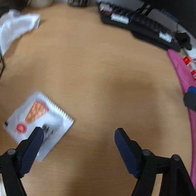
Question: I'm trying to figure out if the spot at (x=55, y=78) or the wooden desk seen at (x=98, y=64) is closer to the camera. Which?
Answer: spot at (x=55, y=78)

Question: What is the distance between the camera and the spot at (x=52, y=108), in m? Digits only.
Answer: 0.125

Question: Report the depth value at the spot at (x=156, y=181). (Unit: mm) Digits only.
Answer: 127

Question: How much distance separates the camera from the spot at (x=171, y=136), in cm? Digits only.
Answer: 16.6

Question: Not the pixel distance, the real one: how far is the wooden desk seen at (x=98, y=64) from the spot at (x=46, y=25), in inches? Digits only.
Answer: 5.9

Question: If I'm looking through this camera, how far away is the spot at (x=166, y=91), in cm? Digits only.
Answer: 20.5

